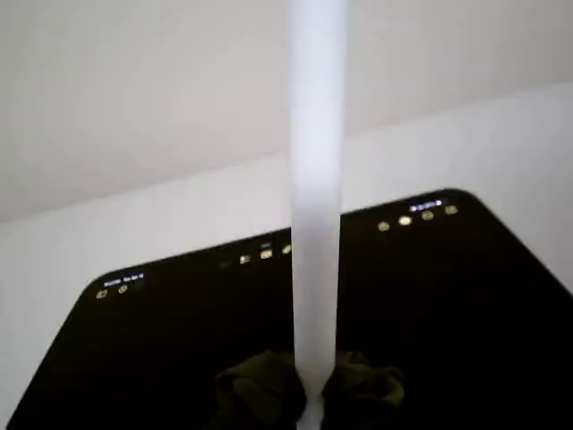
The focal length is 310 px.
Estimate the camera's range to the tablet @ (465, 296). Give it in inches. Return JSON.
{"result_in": 5}
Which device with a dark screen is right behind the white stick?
tablet
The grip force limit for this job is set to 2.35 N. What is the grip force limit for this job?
The grip force limit is 2.35 N.
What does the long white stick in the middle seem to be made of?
smooth plastic
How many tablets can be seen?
one
